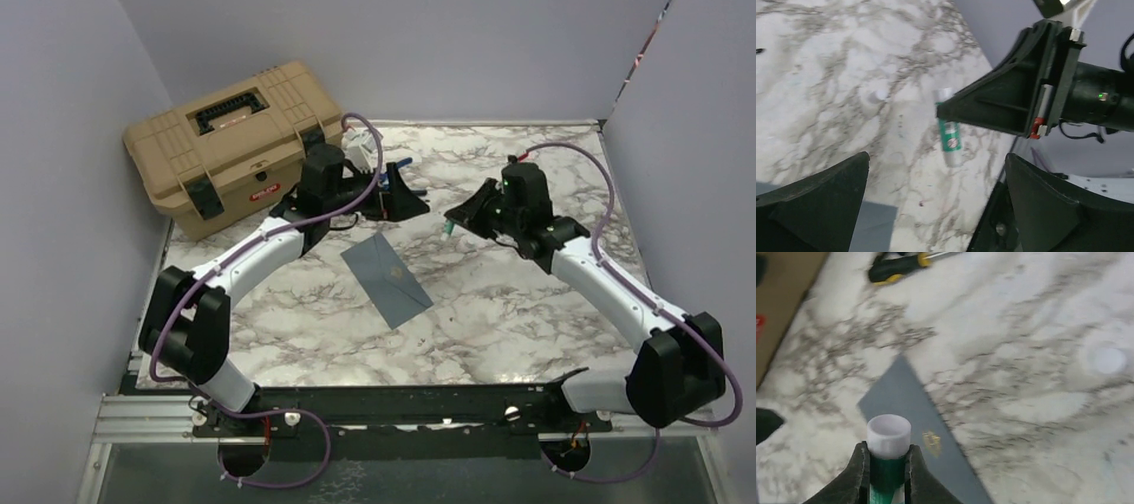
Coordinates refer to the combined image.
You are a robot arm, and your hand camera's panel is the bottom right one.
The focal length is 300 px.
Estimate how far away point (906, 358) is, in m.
0.365
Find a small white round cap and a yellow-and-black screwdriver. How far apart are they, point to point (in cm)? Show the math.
Small white round cap: pixel (1106, 358), depth ≈ 21.5 cm
Yellow-and-black screwdriver: pixel (923, 258), depth ≈ 31.7 cm
Gap in the image plane ≈ 17.9 cm
Depth gap = 31.7 − 21.5 = 10.2 cm
Total distance = √(gap in the image plane² + depth gap²) = √(17.9² + 10.2²) = 20.6 cm
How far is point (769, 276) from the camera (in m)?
0.409
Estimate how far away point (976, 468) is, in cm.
31.9
